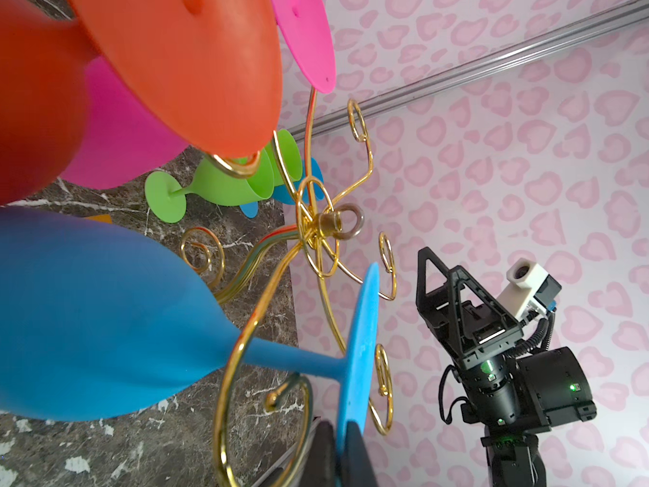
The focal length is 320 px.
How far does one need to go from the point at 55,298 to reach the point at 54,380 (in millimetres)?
26

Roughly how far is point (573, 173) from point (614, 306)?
277 mm

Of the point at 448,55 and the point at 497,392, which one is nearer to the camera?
the point at 497,392

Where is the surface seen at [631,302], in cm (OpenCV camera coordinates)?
(63.3, 11.4, 63.7)

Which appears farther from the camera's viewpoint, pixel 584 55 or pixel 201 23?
pixel 584 55

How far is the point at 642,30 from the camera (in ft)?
2.177

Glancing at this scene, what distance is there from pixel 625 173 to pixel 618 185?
0.026 metres

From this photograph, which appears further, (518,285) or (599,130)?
(599,130)

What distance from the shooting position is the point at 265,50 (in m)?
0.114

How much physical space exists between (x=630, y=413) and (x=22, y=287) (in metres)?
0.931

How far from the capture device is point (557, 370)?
1.144 ft

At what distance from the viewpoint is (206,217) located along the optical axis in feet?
1.896

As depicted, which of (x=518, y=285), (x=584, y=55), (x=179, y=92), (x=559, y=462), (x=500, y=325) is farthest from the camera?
(x=584, y=55)

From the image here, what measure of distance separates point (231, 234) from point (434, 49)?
0.573 meters

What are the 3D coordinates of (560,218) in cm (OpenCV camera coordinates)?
(52.2, -5.1, 69.7)

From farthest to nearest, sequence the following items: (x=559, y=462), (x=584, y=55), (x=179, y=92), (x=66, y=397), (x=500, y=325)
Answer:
(x=584, y=55) > (x=559, y=462) > (x=500, y=325) > (x=66, y=397) > (x=179, y=92)

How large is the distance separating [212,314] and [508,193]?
2.561 ft

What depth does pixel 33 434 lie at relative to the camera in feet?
1.005

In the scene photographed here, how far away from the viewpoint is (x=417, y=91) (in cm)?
80.6

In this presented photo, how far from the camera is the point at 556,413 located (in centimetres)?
34.8

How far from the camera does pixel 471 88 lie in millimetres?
783

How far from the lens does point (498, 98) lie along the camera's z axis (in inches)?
29.92

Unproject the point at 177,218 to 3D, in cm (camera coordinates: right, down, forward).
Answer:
(-22.9, -3.6, 51.4)
